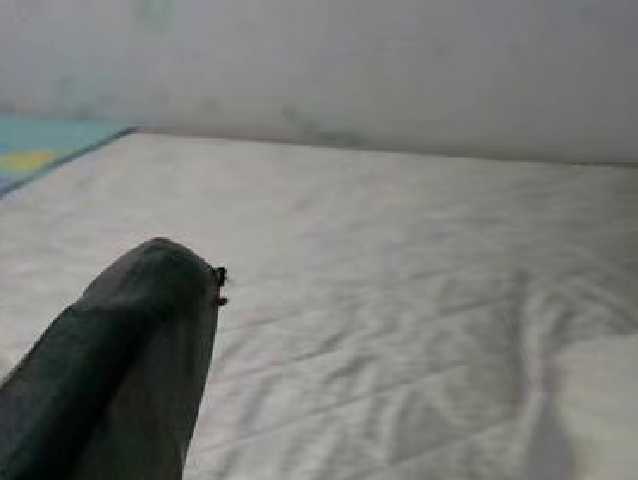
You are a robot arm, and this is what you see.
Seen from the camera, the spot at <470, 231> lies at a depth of 1069 mm.
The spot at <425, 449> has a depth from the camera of 649 mm.
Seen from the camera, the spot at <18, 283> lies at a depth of 994 mm.
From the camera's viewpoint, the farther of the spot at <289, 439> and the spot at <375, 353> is the spot at <375, 353>.
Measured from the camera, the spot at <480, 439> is 659 mm away.
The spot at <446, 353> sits 787 mm from the camera.
